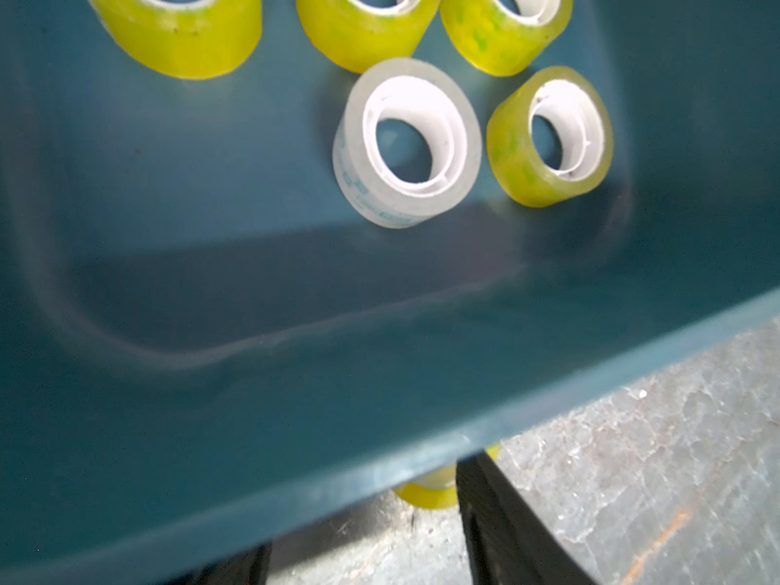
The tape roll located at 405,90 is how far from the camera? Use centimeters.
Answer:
roughly 10.6 centimeters
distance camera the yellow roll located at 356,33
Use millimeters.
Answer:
roughly 105 millimeters
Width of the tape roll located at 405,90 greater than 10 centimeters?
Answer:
no
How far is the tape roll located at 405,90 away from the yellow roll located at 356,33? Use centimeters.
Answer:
roughly 2.3 centimeters
